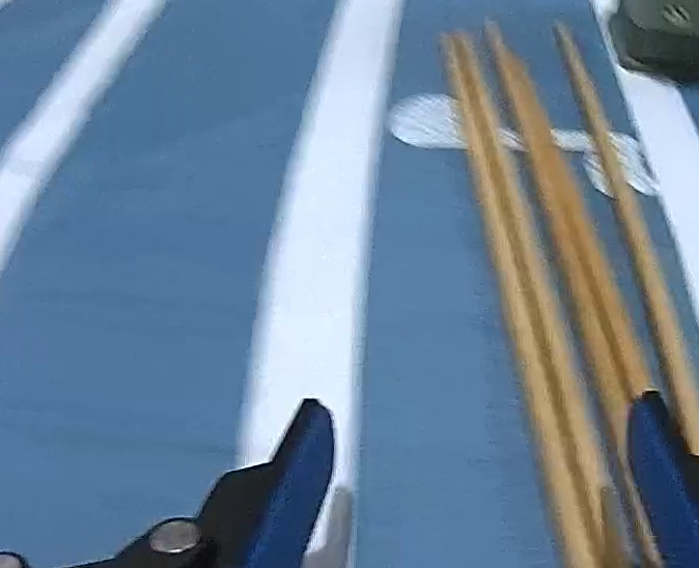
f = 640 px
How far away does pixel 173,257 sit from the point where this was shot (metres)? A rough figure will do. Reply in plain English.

Estimated at 0.20 metres.

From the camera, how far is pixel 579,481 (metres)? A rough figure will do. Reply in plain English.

Depth: 0.15 metres.

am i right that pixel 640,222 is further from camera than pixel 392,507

yep

